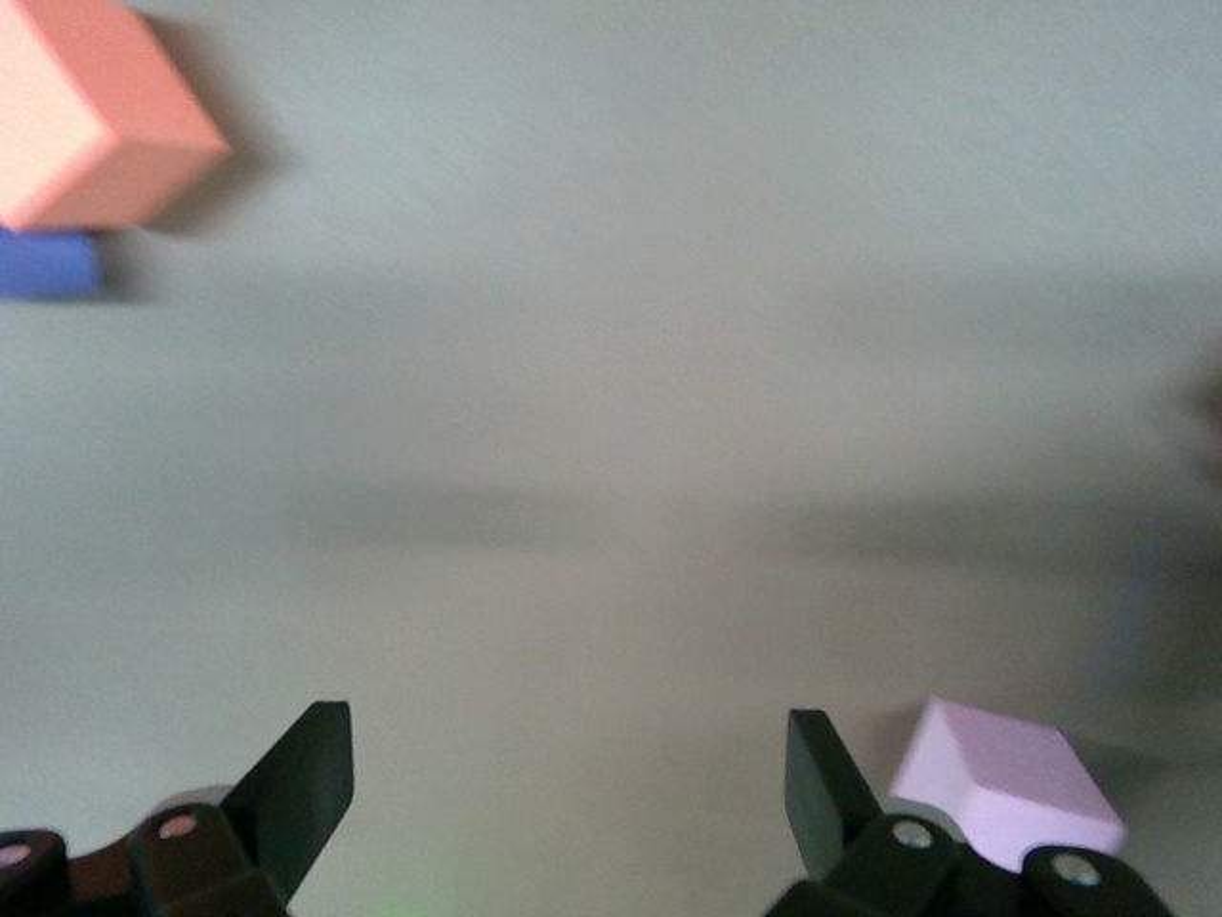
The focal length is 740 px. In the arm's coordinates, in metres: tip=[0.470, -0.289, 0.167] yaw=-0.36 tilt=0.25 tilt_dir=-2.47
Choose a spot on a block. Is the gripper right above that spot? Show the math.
Block: pixel (1003, 774)
Where the gripper would land: (644, 488)
Offset right in the image ≈ 0.152 m
Offset up in the image ≈ -0.109 m
Image right, in the arm's axes = (cos(yaw), sin(yaw)) = (cos(-0.36), sin(-0.36)) = (0.936, -0.352)
Image up, in the arm's axes = (-sin(yaw), cos(yaw)) = (0.352, 0.936)
Move = offset right * image right + offset up * image up = 0.152 * (0.936, -0.352) + (-0.109) * (0.352, 0.936) = (0.104, -0.156) m
Goal = tip + move = (0.470, -0.289) + (0.104, -0.156) = (0.574, -0.445) m
Length of the move = sqrt(0.104^2 + (-0.156)^2) = 0.187 m
Lined up (within 0.02 m)? 0.187 >= 0.02, so no
